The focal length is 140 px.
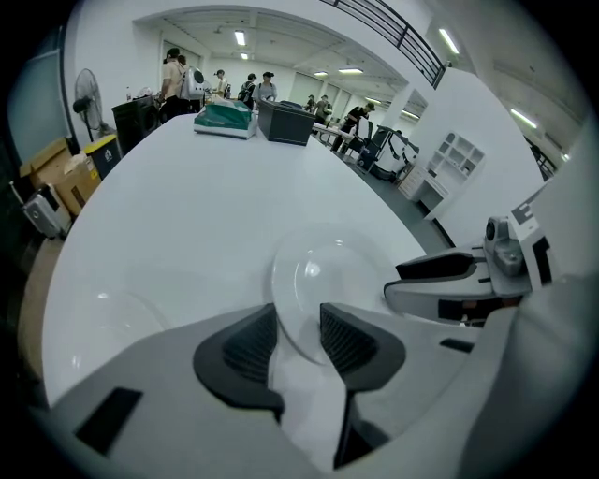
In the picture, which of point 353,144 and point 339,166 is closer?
point 339,166

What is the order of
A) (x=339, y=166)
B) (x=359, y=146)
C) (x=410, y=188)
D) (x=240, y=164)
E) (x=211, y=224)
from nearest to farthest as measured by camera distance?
(x=211, y=224) → (x=240, y=164) → (x=339, y=166) → (x=359, y=146) → (x=410, y=188)

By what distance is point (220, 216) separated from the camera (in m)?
0.157

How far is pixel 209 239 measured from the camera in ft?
0.443

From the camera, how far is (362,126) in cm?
207.1

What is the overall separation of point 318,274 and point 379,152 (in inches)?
132.15

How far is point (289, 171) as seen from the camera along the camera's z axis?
0.265 meters

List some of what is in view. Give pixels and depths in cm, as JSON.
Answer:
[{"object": "single plate", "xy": [327, 272], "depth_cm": 15.0}]

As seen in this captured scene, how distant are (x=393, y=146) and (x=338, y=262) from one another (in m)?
3.469

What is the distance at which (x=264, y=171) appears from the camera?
241mm

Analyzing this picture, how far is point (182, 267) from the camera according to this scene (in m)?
0.110

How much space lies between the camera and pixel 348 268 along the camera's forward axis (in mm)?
161

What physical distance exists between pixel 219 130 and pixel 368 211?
0.413 meters

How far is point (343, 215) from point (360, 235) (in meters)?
0.047

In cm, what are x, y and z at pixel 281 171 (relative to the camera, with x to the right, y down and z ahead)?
(-2.7, -12.4, 25.6)

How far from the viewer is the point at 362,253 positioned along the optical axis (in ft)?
0.585

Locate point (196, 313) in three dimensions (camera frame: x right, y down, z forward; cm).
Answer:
(-8.0, 6.3, 9.3)
